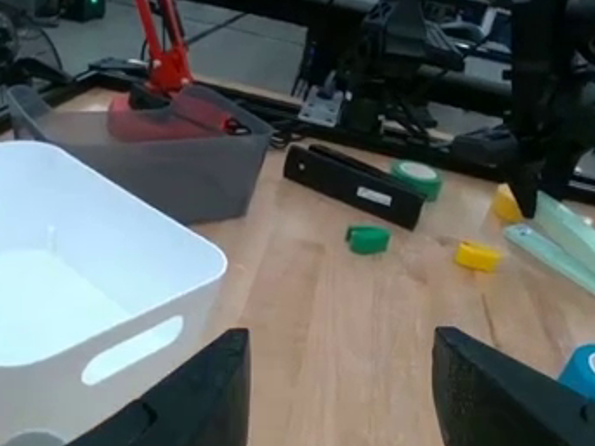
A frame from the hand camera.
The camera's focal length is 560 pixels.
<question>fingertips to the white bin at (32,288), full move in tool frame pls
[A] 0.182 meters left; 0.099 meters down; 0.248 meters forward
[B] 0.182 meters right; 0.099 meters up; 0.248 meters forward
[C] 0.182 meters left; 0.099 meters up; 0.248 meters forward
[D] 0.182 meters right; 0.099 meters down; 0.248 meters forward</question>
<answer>A</answer>
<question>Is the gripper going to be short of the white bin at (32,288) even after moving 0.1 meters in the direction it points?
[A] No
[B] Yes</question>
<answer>B</answer>
